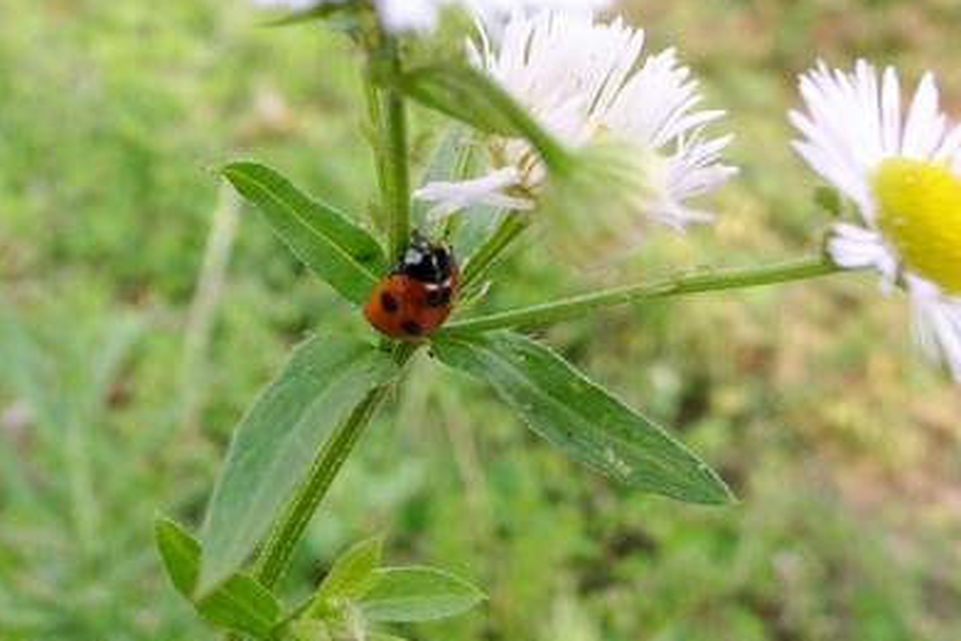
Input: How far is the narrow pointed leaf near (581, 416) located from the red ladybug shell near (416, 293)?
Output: approximately 15 millimetres
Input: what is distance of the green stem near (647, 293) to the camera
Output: approximately 129 millimetres
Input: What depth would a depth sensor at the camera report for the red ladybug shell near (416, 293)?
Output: approximately 126 millimetres
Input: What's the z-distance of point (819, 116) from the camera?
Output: approximately 129 millimetres
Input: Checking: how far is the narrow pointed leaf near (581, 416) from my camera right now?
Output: approximately 132 millimetres
